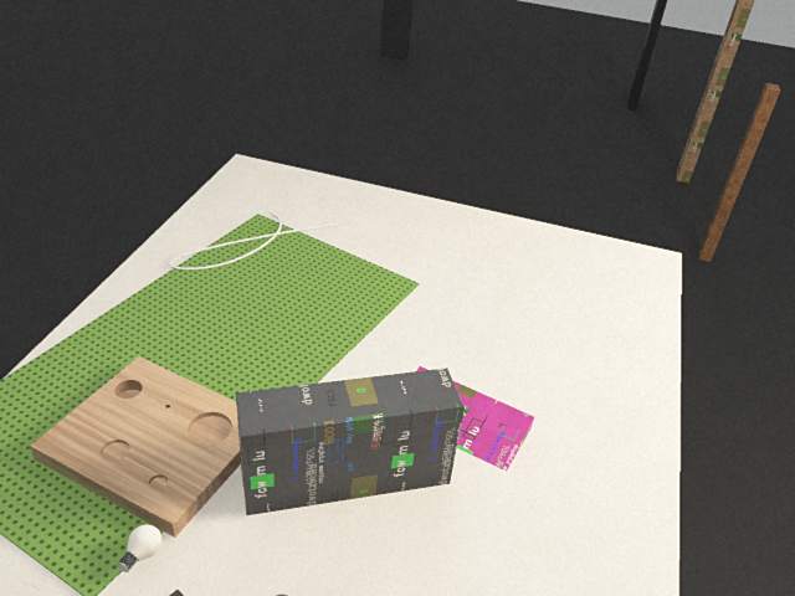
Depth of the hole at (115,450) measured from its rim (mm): 4
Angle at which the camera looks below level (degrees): 38
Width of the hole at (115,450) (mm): 25
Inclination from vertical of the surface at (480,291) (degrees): 90
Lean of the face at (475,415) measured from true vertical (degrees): 76
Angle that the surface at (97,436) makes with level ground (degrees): 0
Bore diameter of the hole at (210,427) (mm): 42
